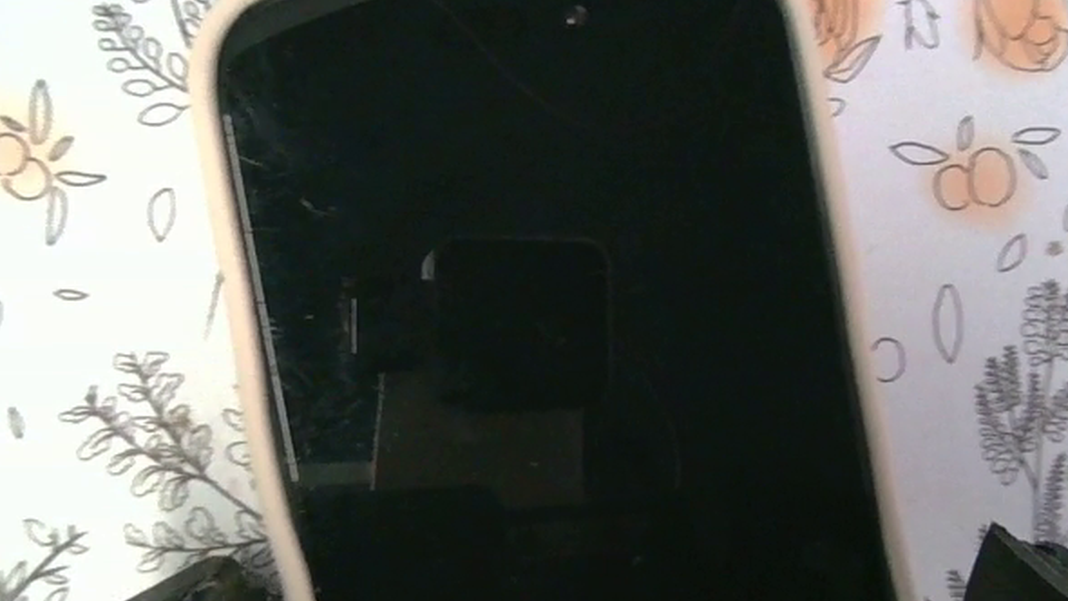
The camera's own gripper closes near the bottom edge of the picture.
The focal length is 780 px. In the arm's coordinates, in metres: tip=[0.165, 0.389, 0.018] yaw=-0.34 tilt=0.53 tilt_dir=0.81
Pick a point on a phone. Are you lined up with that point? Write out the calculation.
Phone: pixel (576, 368)
Spot straight below the gripper: (625, 581)
Error right in the picture ≈ -0.007 m
Error up in the picture ≈ 0.028 m
Picture right, in the arm's axes = (cos(yaw), sin(yaw)) = (cos(-0.34), sin(-0.34)) = (0.943, -0.333)
Picture up, in the arm's axes = (-sin(yaw), cos(yaw)) = (0.333, 0.943)
Move = error right × picture right + error up × picture up = -0.007 × (0.943, -0.333) + 0.028 × (0.333, 0.943) = (0.003, 0.029) m
Target = tip + move = (0.165, 0.389) + (0.003, 0.029) = (0.168, 0.418) m
Distance to move = √(0.003² + 0.029²) = 0.029 m
Lined up (within 0.02 m)? 0.029 ≥ 0.02, so no
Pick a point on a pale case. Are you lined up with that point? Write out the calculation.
Pale case: pixel (254, 332)
Spot straight below the gripper: (625, 581)
Error right in the picture ≈ -0.047 m
Error up in the picture ≈ 0.033 m
Picture right, in the arm's axes = (cos(yaw), sin(yaw)) = (cos(-0.34), sin(-0.34)) = (0.943, -0.333)
Picture up, in the arm's axes = (-sin(yaw), cos(yaw)) = (0.333, 0.943)
Move = error right × picture right + error up × picture up = -0.047 × (0.943, -0.333) + 0.033 × (0.333, 0.943) = (-0.033, 0.047) m
Target = tip + move = (0.165, 0.389) + (-0.033, 0.047) = (0.132, 0.436) m
Distance to move = √((-0.033)² + 0.047²) = 0.057 m
Lined up (within 0.02 m)? 0.057 ≥ 0.02, so no
